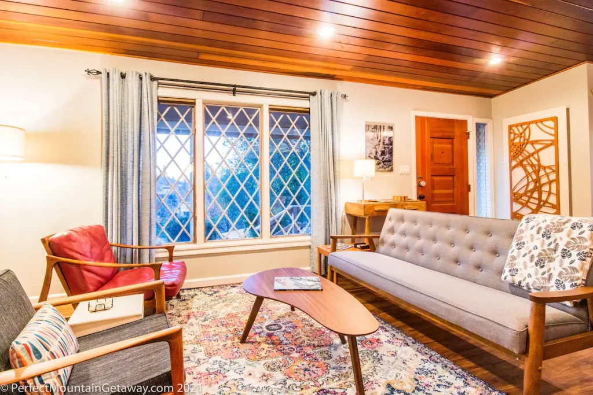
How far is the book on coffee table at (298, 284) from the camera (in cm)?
183.4
